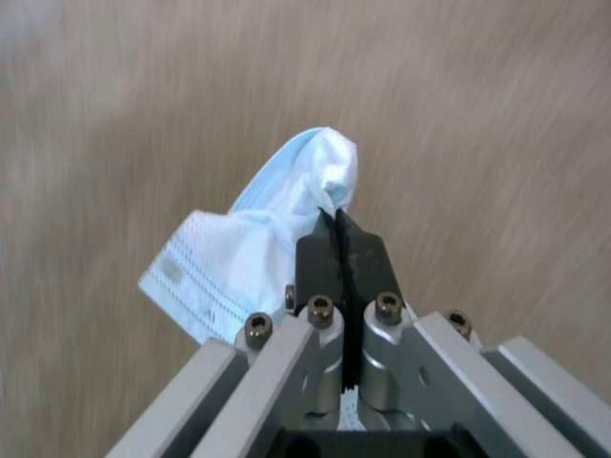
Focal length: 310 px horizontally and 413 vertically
### Which object lies further away from the lens, the carpet at [477, 128] or the surface at [153, 30]? Tell me briefly.
It's the surface at [153, 30].

### Does the surface at [118, 87] lie farther from the camera than the surface at [580, 30]? (yes/no)
Yes

### What's the distance from my viewpoint to the surface at [156, 90]? Measure in cm. Tell me briefly.
Close to 33.5 cm.

### I'd like the distance from the camera to the surface at [266, 23]. Measure in cm. Tell me briefly.
About 35.6 cm.

### Let me know whether the surface at [350, 79] is farther from the camera than 70 cm. (yes/no)
No

### What's the camera's distance to the surface at [130, 140]? Measure in cm. Tell me briefly.
I'd estimate 30.9 cm.

### Measure how far the surface at [580, 30] and the carpet at [477, 128] are from each other. Measure in cm. Tell me briefly.
~13.8 cm

### how far between the surface at [350, 79] and the surface at [130, 140]
Measure in cm. Tell me briefly.
Roughly 22.3 cm in a straight line.

